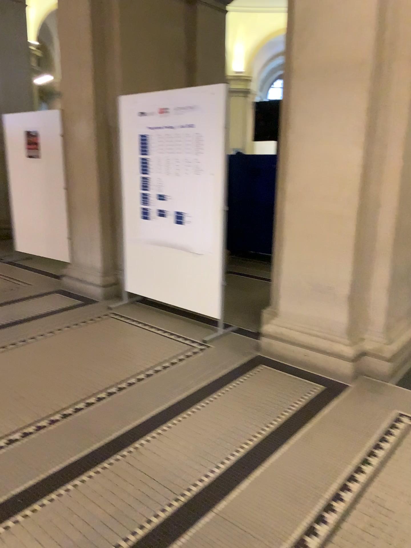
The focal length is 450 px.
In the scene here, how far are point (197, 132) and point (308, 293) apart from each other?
5.01ft

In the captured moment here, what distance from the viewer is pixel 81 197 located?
4684 mm

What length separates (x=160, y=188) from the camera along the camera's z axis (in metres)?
3.98

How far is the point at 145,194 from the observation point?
413 cm

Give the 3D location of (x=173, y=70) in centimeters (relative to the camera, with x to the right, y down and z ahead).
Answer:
(-32, -201, 463)

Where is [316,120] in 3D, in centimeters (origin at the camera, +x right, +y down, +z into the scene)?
(72, -95, 293)

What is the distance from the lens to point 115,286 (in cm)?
486

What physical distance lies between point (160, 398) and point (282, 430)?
29.9 inches

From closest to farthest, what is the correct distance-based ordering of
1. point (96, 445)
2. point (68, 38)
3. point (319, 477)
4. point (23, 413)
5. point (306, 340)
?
1. point (319, 477)
2. point (96, 445)
3. point (23, 413)
4. point (306, 340)
5. point (68, 38)

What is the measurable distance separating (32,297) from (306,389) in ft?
9.98

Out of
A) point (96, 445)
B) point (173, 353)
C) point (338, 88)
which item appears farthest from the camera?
point (173, 353)

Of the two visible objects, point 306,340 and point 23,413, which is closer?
point 23,413

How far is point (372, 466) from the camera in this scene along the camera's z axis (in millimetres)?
2158

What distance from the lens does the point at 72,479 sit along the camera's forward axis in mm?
2051

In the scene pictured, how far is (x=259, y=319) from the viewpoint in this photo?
13.4 ft

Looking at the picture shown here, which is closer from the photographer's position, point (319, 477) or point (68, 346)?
point (319, 477)

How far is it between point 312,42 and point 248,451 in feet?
8.08

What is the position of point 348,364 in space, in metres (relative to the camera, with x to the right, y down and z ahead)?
(0.95, 0.63, 2.98)

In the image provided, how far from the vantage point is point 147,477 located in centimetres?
207

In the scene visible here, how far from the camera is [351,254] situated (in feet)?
9.43

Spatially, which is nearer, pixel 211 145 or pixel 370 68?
pixel 370 68

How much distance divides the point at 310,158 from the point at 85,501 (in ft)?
7.70

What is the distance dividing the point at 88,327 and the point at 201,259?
116 centimetres
